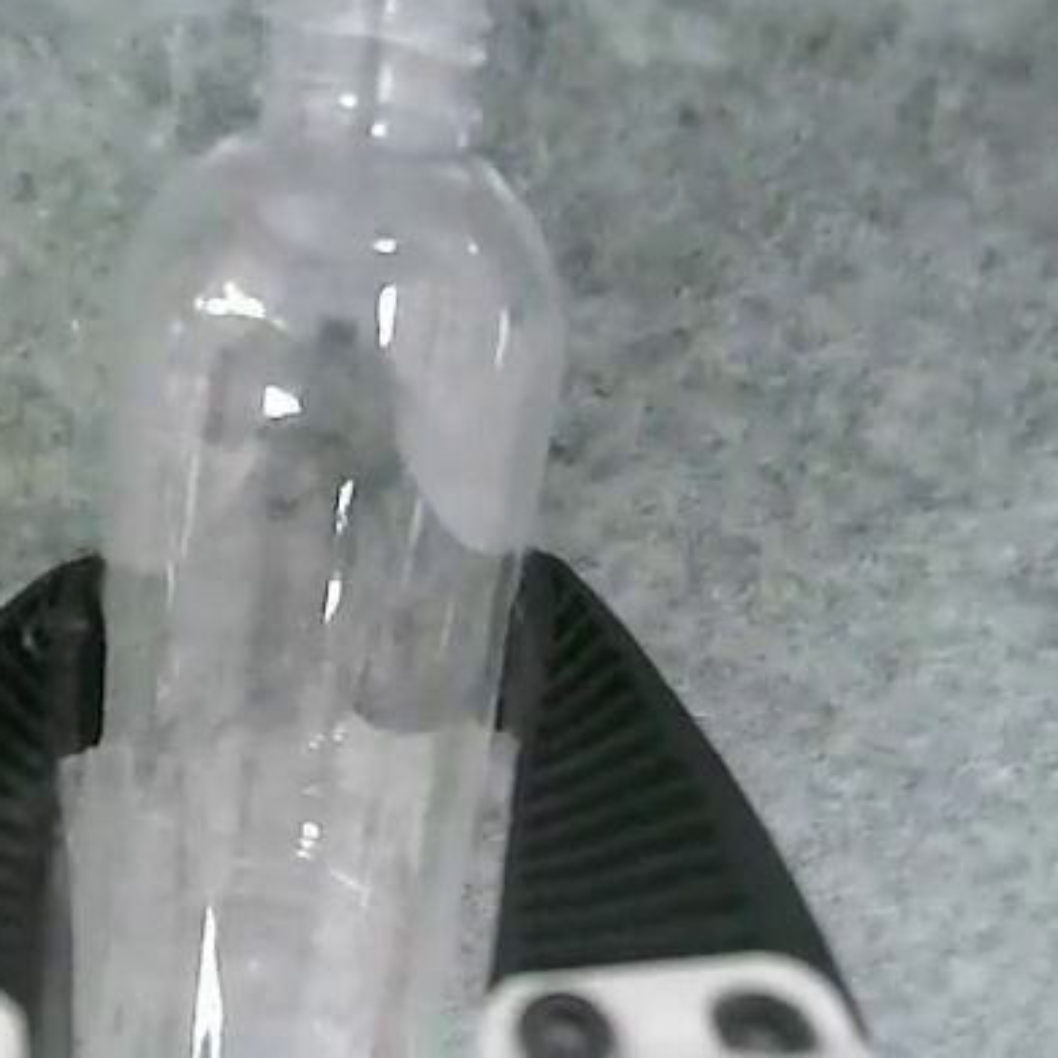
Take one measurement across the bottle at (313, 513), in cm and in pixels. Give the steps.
Real size ≈ 4.8 cm
Edge pixels: (106, 496), (534, 531)
Size in the image = √((534 − 106)² + (531 − 496)²) = 429 px
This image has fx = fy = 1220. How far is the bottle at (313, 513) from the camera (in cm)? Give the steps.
Distance = focal length × real size / size in the image = 1220 × 4.8 / 429 = 13.7 cm
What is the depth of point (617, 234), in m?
0.134
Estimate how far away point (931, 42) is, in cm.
12.8
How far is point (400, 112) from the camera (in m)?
0.119
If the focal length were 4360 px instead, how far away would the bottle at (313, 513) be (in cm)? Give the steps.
Distance = focal length × real size / size in the image = 4360 × 4.8 / 429 = 48.8 cm
